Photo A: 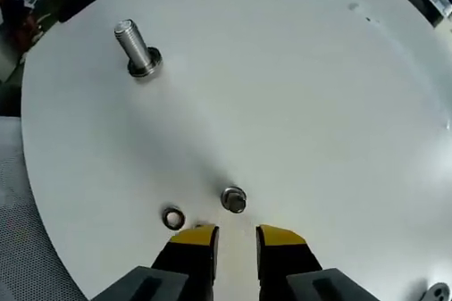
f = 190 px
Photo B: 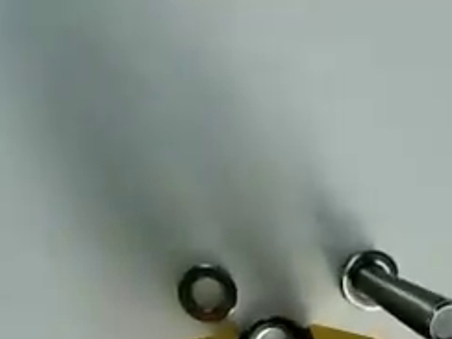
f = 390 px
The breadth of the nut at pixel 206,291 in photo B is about 1.9 centimeters.
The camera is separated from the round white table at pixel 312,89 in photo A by 16.7 centimeters.
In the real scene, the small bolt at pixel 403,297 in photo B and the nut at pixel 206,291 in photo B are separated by 6.3 centimeters, point to point.
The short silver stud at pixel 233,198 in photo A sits 13.5 centimeters from the camera.
